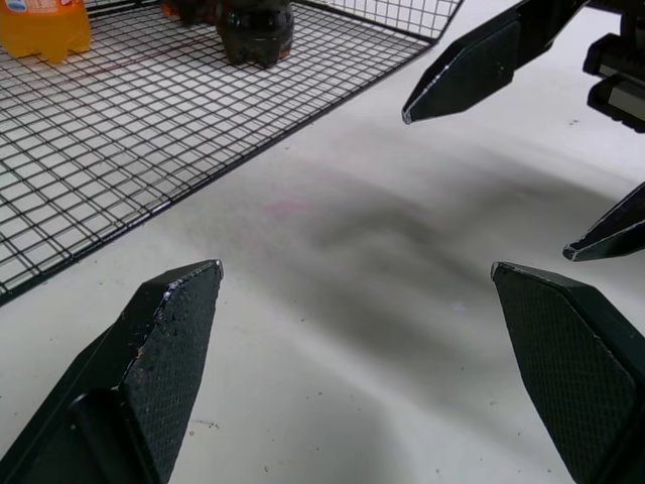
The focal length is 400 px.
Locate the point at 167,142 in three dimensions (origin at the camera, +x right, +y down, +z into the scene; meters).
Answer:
(-0.089, -0.058, 0.228)

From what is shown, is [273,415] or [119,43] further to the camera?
[119,43]

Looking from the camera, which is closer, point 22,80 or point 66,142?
point 66,142

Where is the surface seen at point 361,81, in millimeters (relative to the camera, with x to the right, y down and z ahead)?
(30, -126, 309)

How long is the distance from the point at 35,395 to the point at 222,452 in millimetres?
62

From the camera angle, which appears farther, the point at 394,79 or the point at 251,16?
the point at 394,79

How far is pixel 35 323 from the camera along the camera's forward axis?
140mm

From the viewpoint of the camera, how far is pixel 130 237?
174 millimetres

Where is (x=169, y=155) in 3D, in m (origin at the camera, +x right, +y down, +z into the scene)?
(-0.084, -0.049, 0.219)

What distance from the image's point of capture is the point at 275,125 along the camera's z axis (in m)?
0.25

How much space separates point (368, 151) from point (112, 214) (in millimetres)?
142

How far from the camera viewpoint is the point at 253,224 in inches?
7.28

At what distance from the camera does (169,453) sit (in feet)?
0.23

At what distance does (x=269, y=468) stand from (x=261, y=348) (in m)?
0.04

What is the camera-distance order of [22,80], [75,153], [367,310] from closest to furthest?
[367,310] → [75,153] → [22,80]

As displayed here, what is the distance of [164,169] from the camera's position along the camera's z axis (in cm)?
21.0

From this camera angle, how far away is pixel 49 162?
0.21 m

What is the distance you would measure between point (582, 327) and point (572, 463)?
0.03 metres

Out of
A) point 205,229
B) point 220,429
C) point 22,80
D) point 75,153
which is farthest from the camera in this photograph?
point 22,80

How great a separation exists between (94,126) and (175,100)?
0.05 meters

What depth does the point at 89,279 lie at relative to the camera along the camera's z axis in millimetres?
156

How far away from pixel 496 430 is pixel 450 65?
0.12m

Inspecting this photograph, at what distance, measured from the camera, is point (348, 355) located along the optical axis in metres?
0.14
